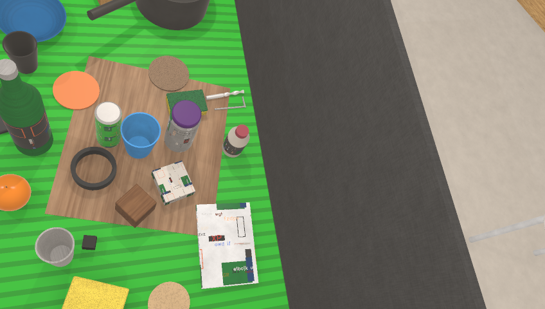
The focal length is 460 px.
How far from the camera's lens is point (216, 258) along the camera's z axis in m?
1.02

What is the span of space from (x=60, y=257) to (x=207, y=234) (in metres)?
0.30

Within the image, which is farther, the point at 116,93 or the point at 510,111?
the point at 510,111

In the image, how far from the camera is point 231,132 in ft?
3.49

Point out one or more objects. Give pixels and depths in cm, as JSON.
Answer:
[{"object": "coaster", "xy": [168, 73], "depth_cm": 115.7}, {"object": "can", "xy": [108, 123], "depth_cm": 92.9}, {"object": "bowl", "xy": [33, 17], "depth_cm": 110.0}]

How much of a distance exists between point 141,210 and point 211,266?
0.645 feet

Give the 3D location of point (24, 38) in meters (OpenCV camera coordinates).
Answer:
(-0.549, -0.255, 1.012)

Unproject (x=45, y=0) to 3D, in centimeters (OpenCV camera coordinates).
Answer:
(-55.3, -37.3, 111.4)

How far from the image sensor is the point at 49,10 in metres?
1.12

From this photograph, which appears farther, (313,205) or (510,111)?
(510,111)

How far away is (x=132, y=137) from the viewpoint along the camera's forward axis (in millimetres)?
1067

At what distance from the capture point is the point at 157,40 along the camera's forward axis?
1188 mm

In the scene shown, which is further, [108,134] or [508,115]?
[508,115]

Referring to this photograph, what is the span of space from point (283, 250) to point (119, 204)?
2.553 ft

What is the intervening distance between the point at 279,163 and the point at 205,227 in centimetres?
59.2

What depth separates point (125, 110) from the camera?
1090 millimetres

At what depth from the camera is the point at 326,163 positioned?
1258 millimetres

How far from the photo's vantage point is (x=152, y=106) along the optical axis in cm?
111.5
